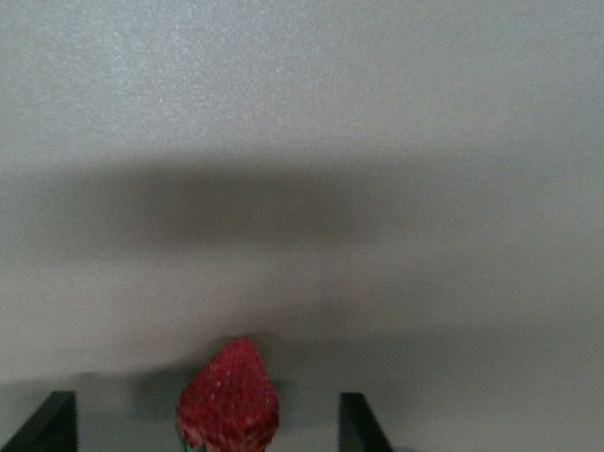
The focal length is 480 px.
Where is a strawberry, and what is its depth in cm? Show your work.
Pixel: (227, 408)
Edges: (196, 375), (267, 443)
Span in the image = √((267 - 196)² + (443 - 375)²) = 98 px
Actual span ≈ 2.9 cm
Distance from the camera = focal length · actual span / span in the image = 480 · 2.9 / 98 = 14.2 cm
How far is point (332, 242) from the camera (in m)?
0.153
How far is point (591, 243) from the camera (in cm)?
15.7
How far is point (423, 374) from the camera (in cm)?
16.4
